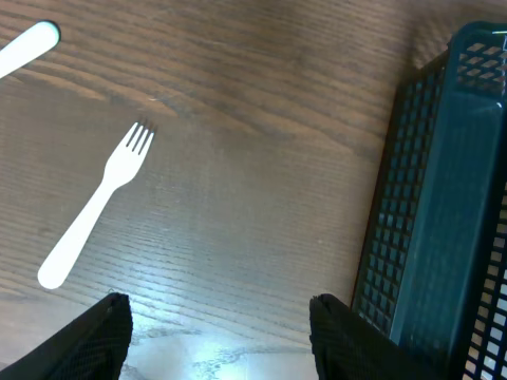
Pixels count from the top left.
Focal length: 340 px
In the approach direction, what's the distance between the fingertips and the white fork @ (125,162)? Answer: 20.4 centimeters forward.
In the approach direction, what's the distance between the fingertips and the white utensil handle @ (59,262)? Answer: 16.7 centimeters forward.
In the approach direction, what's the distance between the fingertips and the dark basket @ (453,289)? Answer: 16.9 centimeters forward.
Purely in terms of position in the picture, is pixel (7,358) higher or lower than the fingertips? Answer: Pixel (7,358) is lower in the picture.
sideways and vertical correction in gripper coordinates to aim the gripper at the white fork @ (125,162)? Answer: The in-plane displacement from the gripper axis to the white fork @ (125,162) amounts to 7.7 centimeters to the left and 3.5 centimeters down.
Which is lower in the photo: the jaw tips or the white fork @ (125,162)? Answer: In the photo, the jaw tips appear lower than the white fork @ (125,162).
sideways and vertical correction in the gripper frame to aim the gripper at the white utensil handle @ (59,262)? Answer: It's 13.4 centimeters to the left and 11.3 centimeters down in the gripper's frame.
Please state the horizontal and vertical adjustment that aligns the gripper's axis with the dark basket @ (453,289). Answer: The sideways and vertical offset from the gripper's axis to the dark basket @ (453,289) is 21.8 centimeters to the right and 14.6 centimeters down.
